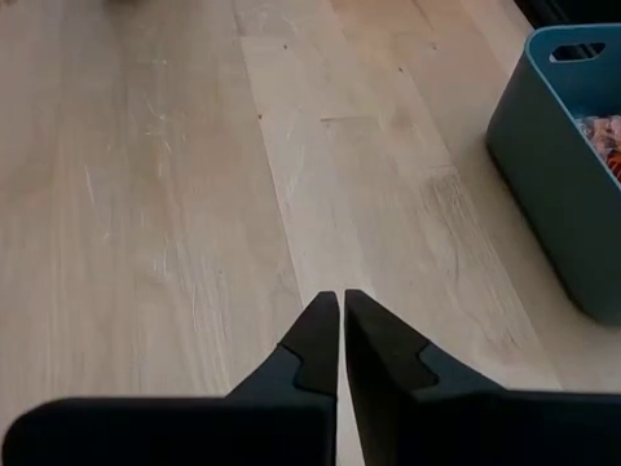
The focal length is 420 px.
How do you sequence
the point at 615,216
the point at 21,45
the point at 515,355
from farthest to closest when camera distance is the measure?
the point at 21,45, the point at 515,355, the point at 615,216

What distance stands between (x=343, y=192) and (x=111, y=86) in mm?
190

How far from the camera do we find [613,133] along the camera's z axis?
0.284 metres

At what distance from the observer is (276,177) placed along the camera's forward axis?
0.290 metres

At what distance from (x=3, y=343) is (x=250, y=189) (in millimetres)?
164

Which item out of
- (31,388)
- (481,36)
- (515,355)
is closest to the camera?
(31,388)

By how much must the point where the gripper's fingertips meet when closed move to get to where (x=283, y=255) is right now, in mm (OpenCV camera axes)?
(-24, -5, 152)

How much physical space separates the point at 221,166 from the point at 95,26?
175mm

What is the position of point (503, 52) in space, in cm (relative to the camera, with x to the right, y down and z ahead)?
(18.5, -17.3, 40.5)

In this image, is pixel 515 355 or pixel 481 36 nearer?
pixel 515 355

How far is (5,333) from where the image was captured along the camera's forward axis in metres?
0.212

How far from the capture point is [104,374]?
0.211 metres

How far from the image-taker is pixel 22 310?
21.9 cm

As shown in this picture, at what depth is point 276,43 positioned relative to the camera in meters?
0.360

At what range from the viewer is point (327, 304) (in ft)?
0.311

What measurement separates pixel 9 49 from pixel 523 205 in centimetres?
40.0

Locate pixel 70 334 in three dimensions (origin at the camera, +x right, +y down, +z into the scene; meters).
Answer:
(-0.128, 0.054, 0.217)

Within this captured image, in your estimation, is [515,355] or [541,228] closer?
[515,355]

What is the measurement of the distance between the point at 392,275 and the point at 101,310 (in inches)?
6.84

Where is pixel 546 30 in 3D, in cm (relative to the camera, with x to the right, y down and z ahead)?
(15.9, -13.7, 28.5)

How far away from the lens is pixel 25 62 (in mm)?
304

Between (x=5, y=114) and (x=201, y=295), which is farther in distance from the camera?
(x=5, y=114)

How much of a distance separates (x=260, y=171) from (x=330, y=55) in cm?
14.4

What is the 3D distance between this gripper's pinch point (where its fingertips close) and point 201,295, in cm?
14.9

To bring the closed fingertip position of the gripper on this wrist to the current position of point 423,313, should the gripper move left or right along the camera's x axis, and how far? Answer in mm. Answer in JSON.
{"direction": "right", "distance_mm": 62}

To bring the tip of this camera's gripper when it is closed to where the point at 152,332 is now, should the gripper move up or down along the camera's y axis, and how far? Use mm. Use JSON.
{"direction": "down", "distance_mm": 35}

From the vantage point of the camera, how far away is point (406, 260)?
0.901 ft
